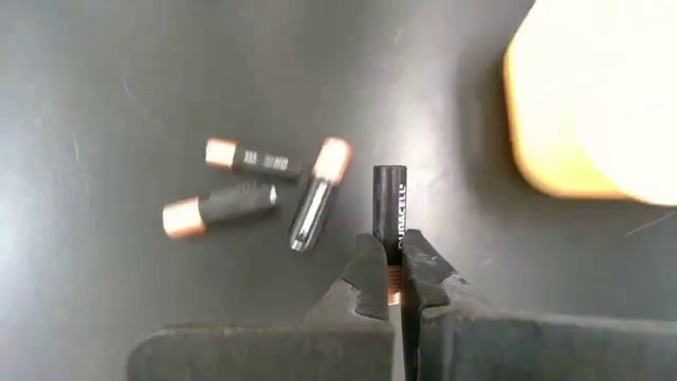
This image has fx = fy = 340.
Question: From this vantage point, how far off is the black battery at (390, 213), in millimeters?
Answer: 100 mm.

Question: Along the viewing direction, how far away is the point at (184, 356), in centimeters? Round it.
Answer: 4 cm.

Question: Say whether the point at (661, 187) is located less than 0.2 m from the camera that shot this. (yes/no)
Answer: Yes.

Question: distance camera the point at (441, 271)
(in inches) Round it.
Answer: 3 in.

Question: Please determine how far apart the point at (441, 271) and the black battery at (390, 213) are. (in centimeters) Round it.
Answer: 3 cm.

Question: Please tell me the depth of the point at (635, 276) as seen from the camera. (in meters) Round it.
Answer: 0.17 m.

